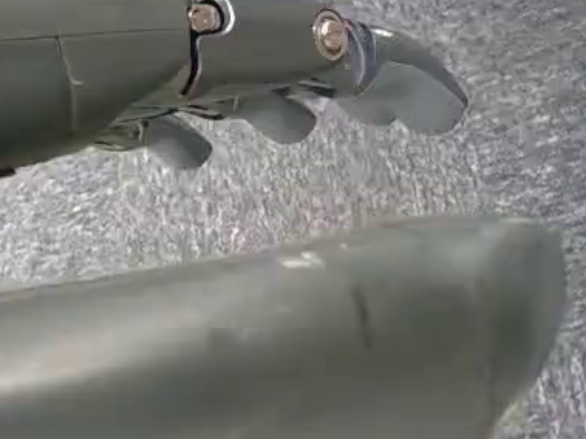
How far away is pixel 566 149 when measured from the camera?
0.721 m

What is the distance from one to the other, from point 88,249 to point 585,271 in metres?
0.651

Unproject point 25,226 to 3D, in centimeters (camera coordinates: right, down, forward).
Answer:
(-41.3, 1.1, 101.2)

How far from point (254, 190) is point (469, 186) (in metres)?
0.271

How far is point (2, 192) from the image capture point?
3.453ft

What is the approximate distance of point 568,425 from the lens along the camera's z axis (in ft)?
2.053

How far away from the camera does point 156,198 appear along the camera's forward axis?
3.037ft

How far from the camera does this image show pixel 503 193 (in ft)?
2.403

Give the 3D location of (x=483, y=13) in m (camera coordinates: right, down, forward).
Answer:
(0.226, -0.244, 0.820)

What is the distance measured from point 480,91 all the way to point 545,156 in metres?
0.113

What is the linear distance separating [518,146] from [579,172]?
0.071 metres

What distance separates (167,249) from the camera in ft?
2.928

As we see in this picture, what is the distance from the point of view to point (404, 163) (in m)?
0.793

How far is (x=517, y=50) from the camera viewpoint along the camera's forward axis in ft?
2.576

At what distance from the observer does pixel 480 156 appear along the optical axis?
759 millimetres

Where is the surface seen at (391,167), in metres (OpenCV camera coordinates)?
(0.116, -0.060, 0.797)

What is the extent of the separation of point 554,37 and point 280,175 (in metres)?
0.354
